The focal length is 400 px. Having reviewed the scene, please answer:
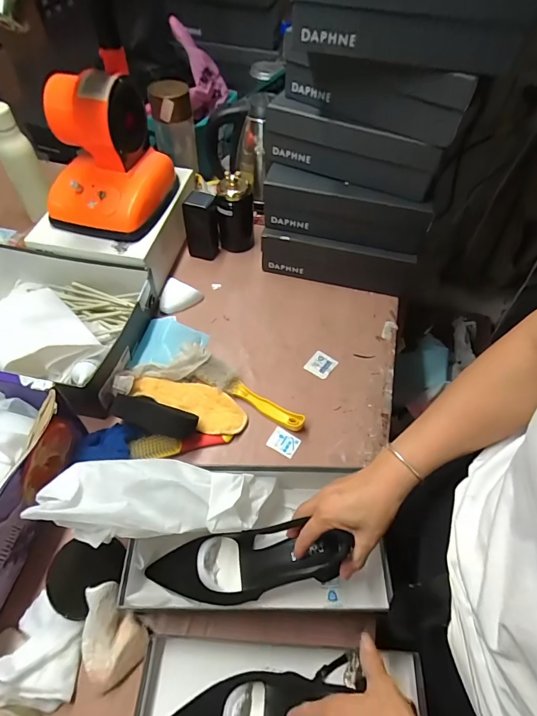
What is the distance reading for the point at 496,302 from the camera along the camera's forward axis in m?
1.114

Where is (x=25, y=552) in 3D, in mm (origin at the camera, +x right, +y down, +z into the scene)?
(-304, 243, 495)

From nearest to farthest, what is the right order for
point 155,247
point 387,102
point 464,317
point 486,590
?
point 486,590, point 387,102, point 155,247, point 464,317

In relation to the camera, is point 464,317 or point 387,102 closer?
point 387,102

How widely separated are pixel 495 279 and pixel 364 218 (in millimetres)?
505

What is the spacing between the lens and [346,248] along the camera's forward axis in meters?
0.759

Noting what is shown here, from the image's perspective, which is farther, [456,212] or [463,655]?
[456,212]

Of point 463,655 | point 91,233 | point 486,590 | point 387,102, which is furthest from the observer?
point 91,233

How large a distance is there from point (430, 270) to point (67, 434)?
0.817m

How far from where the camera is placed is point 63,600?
1.540 feet

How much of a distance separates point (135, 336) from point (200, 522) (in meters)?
0.368

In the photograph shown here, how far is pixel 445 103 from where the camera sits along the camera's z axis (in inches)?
21.95

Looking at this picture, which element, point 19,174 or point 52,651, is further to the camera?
point 19,174

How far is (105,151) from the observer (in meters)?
0.665

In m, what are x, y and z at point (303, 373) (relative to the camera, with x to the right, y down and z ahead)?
(0.062, 0.027, 0.695)

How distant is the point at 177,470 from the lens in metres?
0.477

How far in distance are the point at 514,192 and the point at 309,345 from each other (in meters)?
0.527

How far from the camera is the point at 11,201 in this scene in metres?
0.882

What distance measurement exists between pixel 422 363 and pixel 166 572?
2.627 feet

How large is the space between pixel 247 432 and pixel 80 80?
1.964 feet

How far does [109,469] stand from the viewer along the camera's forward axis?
44.6 centimetres

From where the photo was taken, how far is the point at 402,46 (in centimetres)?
52.2

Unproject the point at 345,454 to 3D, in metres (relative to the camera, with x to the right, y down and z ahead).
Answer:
(0.118, 0.149, 0.609)
